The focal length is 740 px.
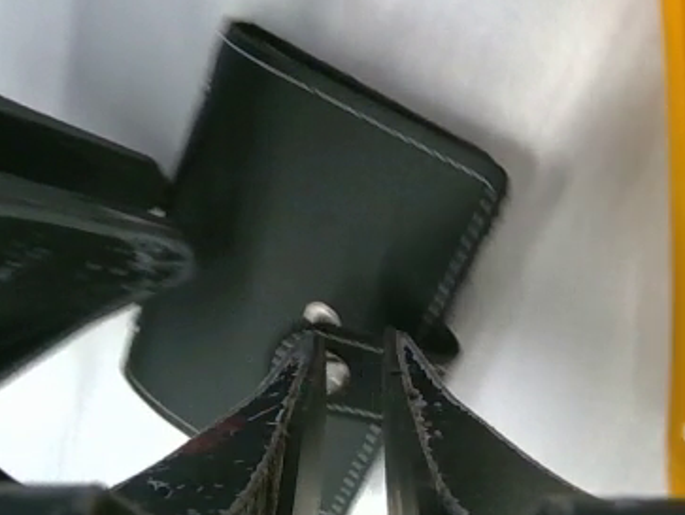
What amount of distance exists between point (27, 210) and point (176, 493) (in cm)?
9.5

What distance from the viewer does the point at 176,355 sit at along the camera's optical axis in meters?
0.202

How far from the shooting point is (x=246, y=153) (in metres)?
0.173

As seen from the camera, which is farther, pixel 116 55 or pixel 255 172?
pixel 116 55

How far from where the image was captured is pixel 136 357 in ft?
0.697

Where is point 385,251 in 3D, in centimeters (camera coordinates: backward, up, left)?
(-16.1, 0.1, -1.0)

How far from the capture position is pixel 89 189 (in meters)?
0.192

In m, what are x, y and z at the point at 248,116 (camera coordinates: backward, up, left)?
(-0.170, 0.032, 0.022)

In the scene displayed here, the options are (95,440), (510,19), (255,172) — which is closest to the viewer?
(510,19)

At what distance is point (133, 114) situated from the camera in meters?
0.207

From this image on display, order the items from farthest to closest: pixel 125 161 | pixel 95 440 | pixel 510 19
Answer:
pixel 95 440 → pixel 125 161 → pixel 510 19

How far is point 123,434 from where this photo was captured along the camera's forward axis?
0.243 m

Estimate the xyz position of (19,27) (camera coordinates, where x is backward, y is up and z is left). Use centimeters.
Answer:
(-21.8, 6.8, 9.4)

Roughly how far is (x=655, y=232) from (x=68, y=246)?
0.404 ft

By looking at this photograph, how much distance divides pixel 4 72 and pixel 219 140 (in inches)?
3.67

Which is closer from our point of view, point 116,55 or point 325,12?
point 325,12

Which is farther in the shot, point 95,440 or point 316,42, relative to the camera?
point 95,440

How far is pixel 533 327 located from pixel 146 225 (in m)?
0.091

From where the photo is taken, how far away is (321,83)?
16.1cm

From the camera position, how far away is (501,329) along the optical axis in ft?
0.561

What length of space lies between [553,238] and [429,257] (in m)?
0.028

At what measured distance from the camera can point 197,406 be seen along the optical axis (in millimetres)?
202

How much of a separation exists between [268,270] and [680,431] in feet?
0.314
